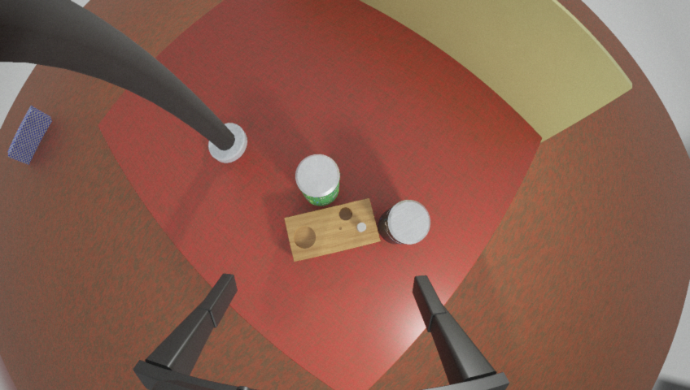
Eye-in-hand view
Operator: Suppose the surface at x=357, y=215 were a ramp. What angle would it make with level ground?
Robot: 0°.
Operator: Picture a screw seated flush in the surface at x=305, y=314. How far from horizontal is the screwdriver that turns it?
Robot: 90°.
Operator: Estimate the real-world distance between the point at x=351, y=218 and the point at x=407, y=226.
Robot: 11.5 centimeters.
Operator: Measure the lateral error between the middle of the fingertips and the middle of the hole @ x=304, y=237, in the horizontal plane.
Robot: 6.2 centimeters.
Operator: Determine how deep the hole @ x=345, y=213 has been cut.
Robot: 2.0 centimeters.
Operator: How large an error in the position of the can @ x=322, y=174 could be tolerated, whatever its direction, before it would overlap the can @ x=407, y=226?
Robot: 9.7 centimeters.
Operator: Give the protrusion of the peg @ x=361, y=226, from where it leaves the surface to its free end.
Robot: 2.2 centimeters.
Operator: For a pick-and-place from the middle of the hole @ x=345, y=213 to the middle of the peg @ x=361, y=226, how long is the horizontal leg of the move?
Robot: 3.8 centimeters.
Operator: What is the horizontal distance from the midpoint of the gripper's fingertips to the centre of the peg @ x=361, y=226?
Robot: 7.4 centimeters.
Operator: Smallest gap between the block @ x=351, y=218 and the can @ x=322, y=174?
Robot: 1.0 centimeters.
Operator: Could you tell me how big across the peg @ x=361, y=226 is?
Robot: 1.6 centimeters.
